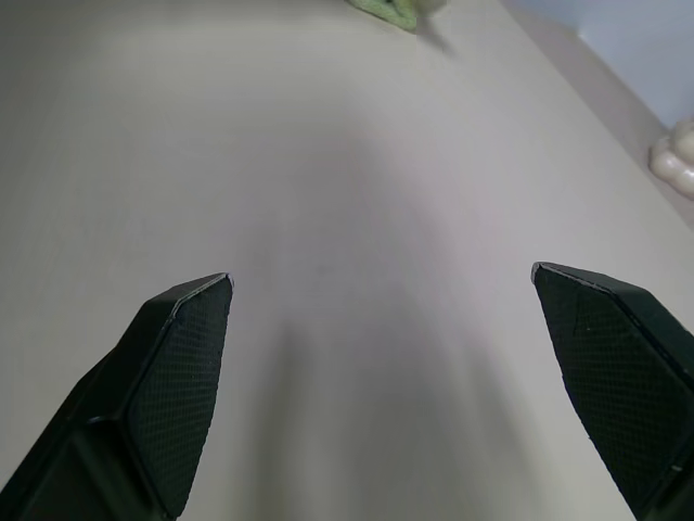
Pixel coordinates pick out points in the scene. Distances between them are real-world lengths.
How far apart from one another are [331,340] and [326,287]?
2.5 cm

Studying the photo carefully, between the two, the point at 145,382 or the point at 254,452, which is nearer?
the point at 145,382

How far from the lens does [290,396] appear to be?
0.14m

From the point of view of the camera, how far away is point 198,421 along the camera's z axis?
0.08 metres

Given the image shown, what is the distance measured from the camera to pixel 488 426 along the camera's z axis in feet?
0.53

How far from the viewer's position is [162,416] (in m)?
0.07

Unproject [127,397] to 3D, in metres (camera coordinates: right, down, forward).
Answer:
(-0.029, 0.019, 0.057)

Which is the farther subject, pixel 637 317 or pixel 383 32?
pixel 383 32

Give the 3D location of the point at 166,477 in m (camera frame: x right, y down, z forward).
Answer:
(-0.027, 0.033, 0.065)

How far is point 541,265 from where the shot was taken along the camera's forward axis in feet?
0.32

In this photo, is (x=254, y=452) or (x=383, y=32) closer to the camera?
(x=254, y=452)

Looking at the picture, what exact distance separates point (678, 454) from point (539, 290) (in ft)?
0.15

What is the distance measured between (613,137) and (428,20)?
24.3cm

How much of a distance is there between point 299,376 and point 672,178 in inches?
19.31

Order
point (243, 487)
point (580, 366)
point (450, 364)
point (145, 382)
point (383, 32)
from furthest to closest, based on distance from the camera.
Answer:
point (383, 32) → point (450, 364) → point (243, 487) → point (580, 366) → point (145, 382)

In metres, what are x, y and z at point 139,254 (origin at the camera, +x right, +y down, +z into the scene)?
(-0.075, -0.002, 0.158)

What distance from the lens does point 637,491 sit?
0.07 metres

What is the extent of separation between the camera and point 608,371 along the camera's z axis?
0.07 m

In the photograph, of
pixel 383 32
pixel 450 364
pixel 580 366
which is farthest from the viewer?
pixel 383 32

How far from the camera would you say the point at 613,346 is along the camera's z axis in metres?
0.07

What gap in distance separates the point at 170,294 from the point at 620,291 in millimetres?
80

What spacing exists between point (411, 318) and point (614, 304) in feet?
0.39

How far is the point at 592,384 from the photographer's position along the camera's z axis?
79 mm
